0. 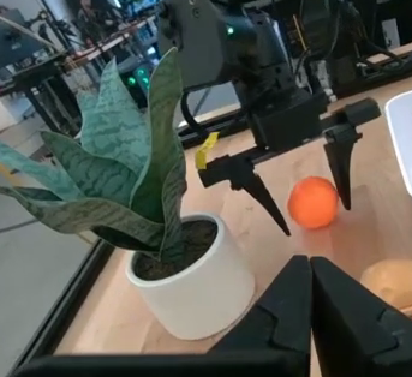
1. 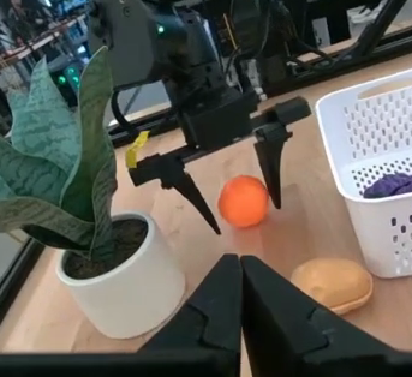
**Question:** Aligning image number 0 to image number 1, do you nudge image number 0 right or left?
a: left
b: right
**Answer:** a

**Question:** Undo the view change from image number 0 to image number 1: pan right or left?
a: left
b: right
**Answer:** a

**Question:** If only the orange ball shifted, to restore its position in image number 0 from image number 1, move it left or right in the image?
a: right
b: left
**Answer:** a

